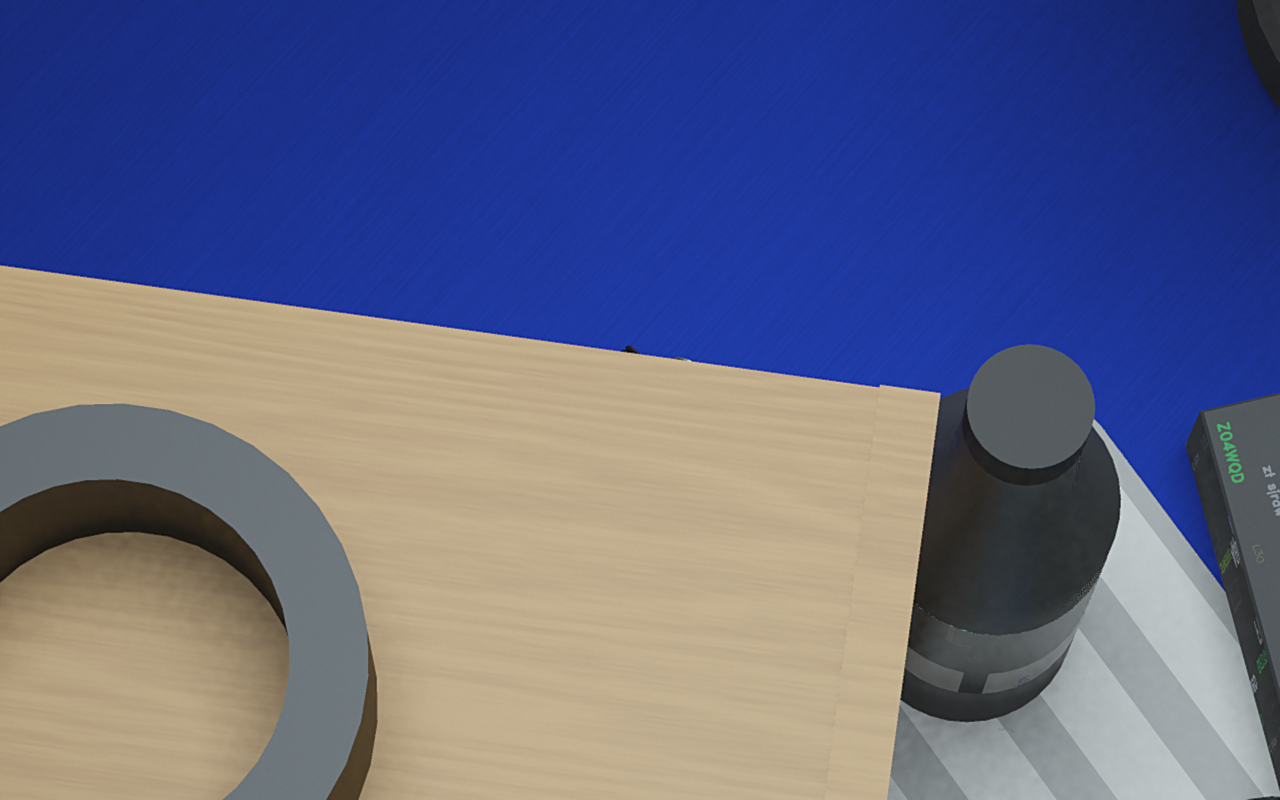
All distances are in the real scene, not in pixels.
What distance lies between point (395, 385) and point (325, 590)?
7.5cm

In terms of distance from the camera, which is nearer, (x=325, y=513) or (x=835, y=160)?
(x=325, y=513)

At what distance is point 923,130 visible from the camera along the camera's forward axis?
150.4 cm

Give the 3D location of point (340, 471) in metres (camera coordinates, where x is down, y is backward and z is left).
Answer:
(0.015, -1.140, 0.064)

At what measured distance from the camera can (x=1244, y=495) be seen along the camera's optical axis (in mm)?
1437

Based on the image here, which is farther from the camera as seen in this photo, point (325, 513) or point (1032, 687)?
point (1032, 687)

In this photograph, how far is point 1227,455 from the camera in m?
1.440

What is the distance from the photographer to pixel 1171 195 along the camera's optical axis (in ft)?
4.919

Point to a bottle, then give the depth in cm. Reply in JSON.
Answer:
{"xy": [1008, 536], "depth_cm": 129.7}

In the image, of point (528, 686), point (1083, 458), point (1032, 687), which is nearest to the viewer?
point (528, 686)

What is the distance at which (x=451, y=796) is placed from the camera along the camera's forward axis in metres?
1.123

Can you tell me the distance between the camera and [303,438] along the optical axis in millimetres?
1142

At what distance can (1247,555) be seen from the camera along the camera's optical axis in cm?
143.3

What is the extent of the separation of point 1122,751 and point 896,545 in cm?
33.8

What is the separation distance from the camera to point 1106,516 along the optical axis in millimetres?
1323

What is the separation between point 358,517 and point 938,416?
0.751 feet

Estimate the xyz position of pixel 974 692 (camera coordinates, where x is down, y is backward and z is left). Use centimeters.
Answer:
(7.8, -142.0, -8.9)

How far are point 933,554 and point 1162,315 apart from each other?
0.651 ft
